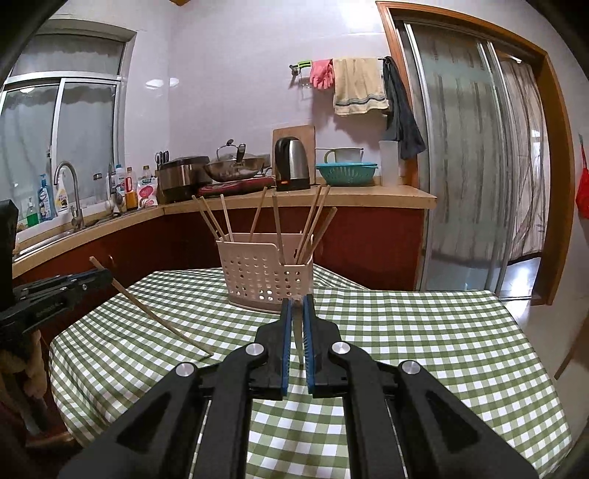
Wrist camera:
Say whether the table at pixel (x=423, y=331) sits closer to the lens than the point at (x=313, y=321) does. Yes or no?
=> no
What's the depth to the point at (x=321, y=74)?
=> 923 millimetres
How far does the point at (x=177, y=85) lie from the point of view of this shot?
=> 1303 millimetres
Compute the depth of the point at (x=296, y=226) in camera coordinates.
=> 775 millimetres
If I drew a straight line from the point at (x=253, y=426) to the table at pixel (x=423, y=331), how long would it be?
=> 308 millimetres
